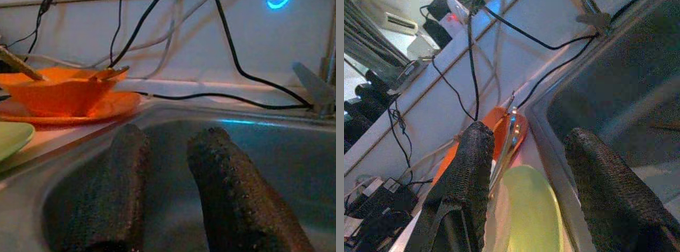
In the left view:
- distance between the point at (274,44) and the orange plate seen at (69,107) (inches): 12
- depth at the orange plate seen at (69,107) (inches): 14
- measured depth of the point at (227,179) (inches): 3
